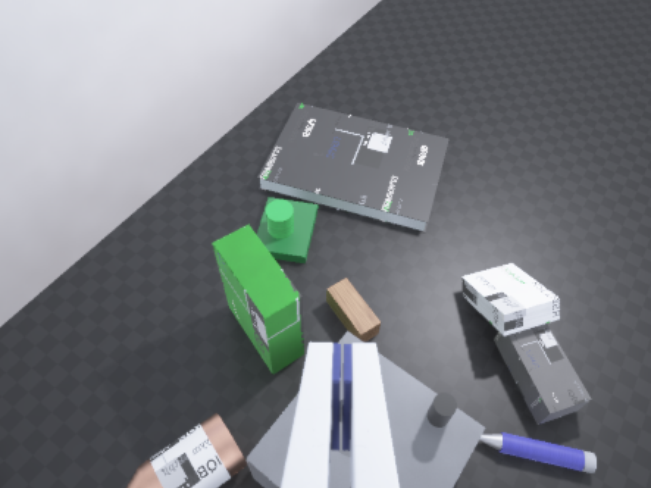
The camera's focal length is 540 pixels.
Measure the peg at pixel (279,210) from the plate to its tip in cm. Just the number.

3.1

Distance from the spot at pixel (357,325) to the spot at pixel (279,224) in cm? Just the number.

12.9

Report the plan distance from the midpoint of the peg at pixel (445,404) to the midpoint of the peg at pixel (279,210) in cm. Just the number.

24.8

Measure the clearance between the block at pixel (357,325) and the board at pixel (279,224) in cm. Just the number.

4.8

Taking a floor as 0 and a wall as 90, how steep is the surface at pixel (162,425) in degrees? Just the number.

0

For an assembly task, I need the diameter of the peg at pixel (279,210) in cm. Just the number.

2.8

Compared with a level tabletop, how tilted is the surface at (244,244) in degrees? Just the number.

0

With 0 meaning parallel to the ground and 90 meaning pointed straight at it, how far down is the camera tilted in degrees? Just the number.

56

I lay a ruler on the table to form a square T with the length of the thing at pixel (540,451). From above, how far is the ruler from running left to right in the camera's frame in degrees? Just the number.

78

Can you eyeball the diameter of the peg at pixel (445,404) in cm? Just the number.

1.7

